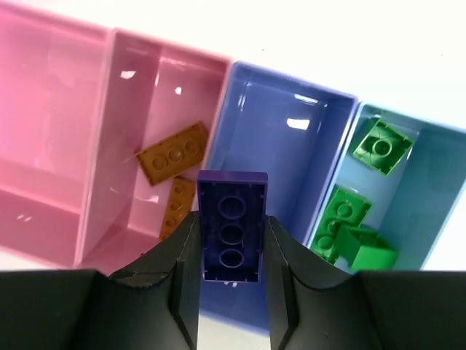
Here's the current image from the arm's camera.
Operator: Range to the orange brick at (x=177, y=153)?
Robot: 10 inches from the camera.
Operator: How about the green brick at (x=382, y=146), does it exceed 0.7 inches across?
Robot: yes
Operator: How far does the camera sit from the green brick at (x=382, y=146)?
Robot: Estimated at 8 inches.
